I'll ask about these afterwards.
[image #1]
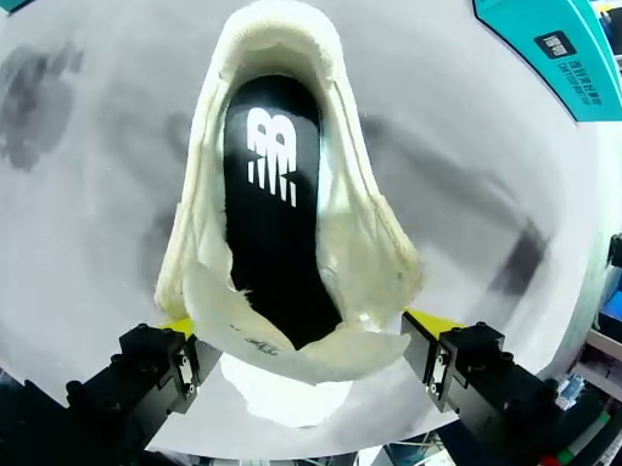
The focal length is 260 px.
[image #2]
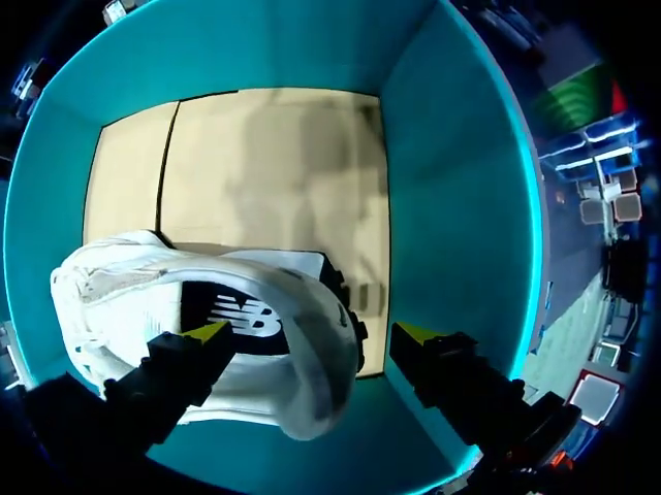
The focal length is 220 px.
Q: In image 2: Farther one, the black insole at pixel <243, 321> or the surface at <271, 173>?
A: surface at <271, 173>
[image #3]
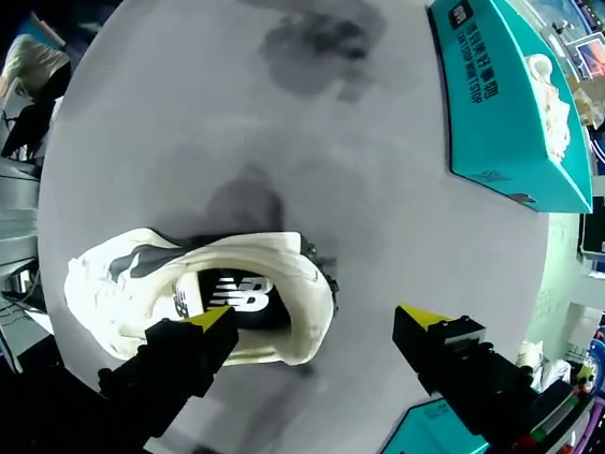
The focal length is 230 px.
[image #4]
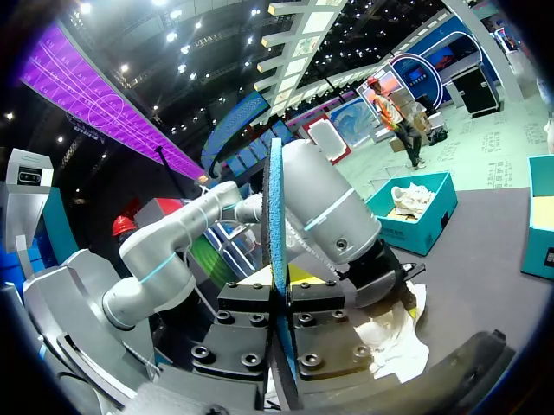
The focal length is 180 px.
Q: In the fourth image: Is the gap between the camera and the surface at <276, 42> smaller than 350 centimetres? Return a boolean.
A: False
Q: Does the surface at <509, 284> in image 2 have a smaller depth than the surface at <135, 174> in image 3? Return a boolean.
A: True
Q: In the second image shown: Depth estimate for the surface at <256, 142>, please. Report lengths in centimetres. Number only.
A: 17.0
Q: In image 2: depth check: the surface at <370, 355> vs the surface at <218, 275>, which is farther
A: surface at <370, 355>
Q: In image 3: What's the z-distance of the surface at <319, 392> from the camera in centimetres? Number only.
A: 22.8
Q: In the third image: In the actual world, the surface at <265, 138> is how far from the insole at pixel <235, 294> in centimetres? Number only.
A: 14.6
